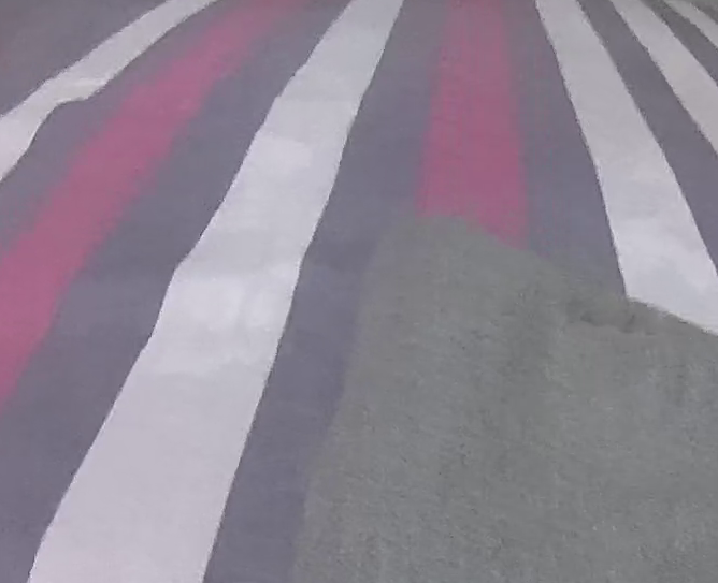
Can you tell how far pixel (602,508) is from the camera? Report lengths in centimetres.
About 20.1 cm
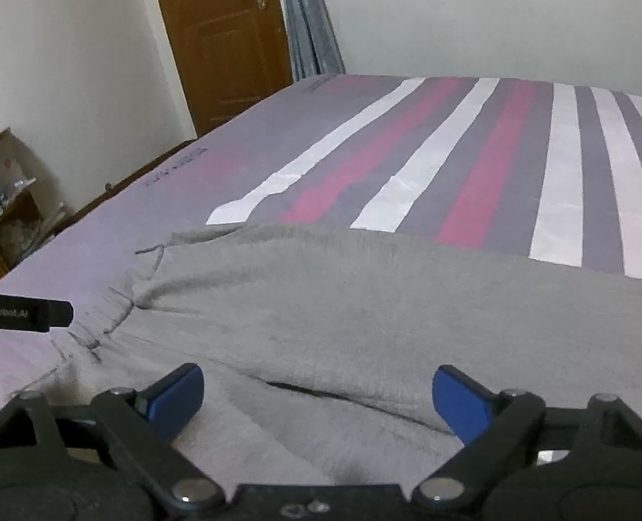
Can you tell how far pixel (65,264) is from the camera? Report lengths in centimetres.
About 56.7 cm
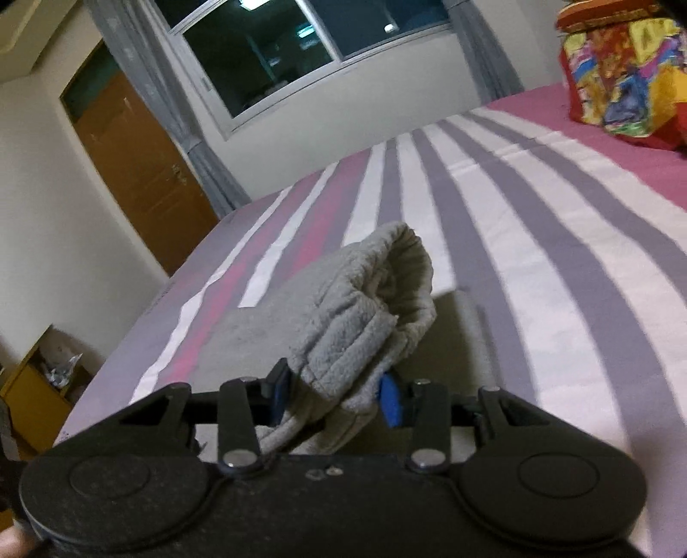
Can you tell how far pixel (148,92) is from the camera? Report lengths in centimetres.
About 156.6 cm
